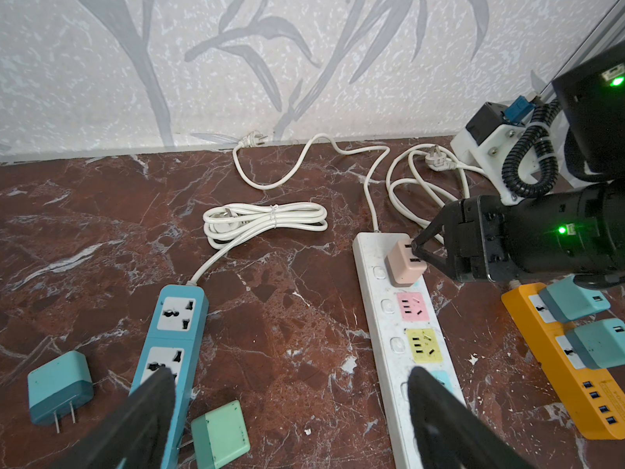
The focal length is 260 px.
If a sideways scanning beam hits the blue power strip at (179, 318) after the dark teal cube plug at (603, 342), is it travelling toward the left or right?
left
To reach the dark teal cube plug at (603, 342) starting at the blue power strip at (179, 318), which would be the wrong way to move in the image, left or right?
left
